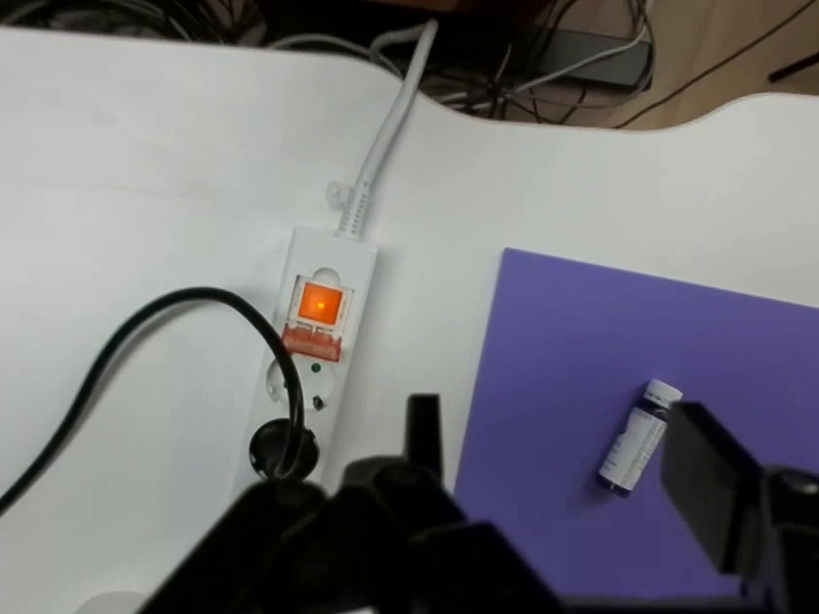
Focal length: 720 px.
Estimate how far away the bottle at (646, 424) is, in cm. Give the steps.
Real size ~ 7.7 cm
Opposite edges: (611, 488), (668, 385)
Size in the image = sqrt((668 - 611)**2 + (488 - 385)**2) = 118 px
Distance = focal length * real size / size in the image = 720 * 7.7 / 118 = 47.0 cm
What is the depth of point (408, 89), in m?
0.43
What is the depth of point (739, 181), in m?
0.48
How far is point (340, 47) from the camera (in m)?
1.09
